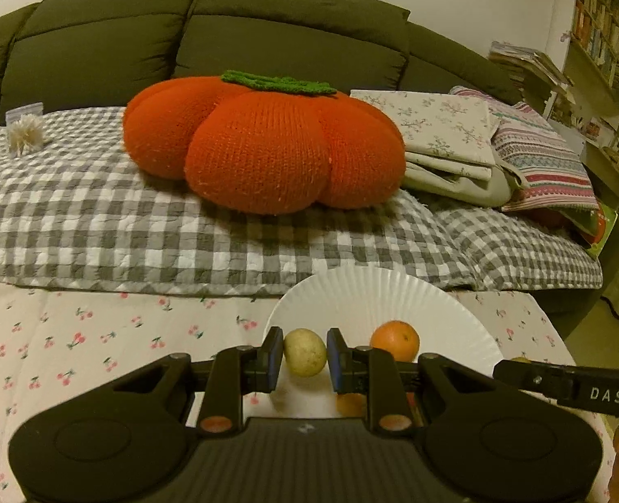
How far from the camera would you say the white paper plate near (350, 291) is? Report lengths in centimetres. 27.1 centimeters
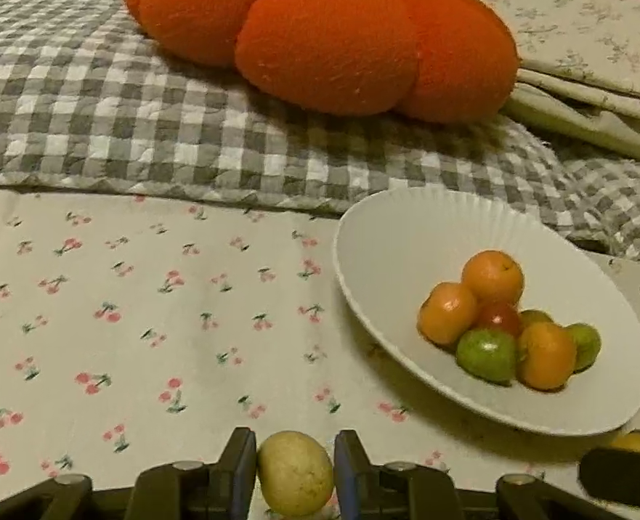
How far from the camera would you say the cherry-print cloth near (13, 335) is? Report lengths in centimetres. 24.4 centimeters
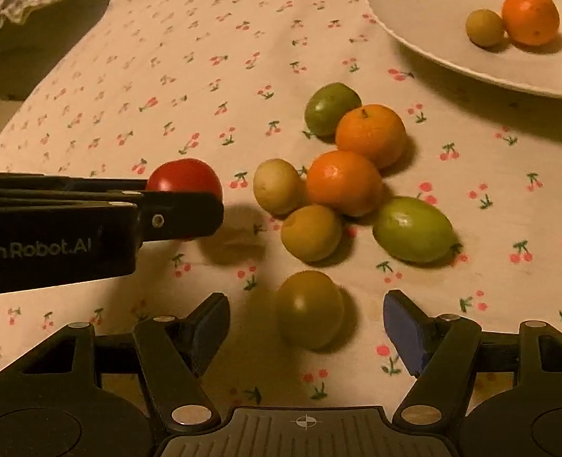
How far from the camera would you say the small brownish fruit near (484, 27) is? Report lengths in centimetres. 20.3 centimeters
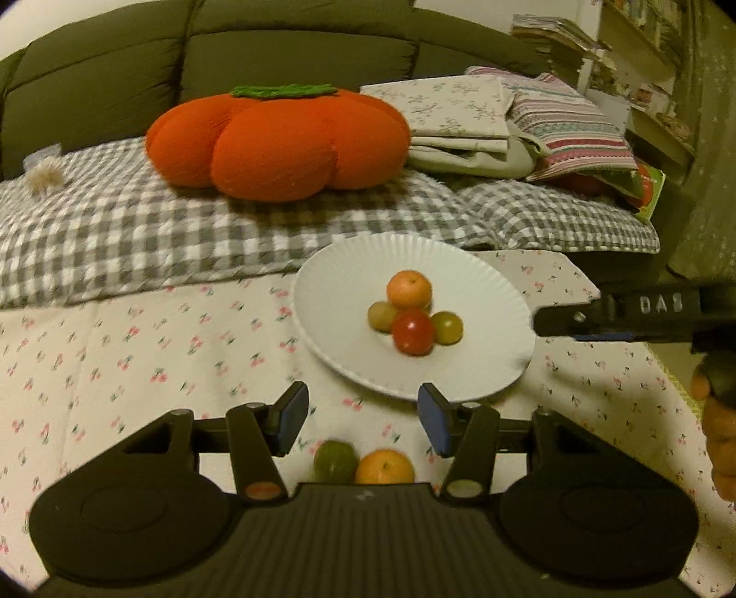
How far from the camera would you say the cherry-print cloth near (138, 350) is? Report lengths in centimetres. 25.2 centimeters
